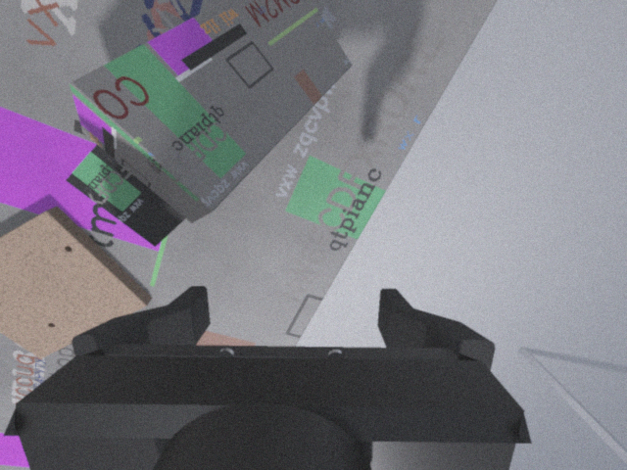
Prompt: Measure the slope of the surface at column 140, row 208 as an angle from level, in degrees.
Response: 0

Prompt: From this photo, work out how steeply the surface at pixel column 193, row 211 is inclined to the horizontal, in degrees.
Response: 48

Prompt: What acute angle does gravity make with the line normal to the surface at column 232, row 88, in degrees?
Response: 42

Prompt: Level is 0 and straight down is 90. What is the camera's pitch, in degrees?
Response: 64

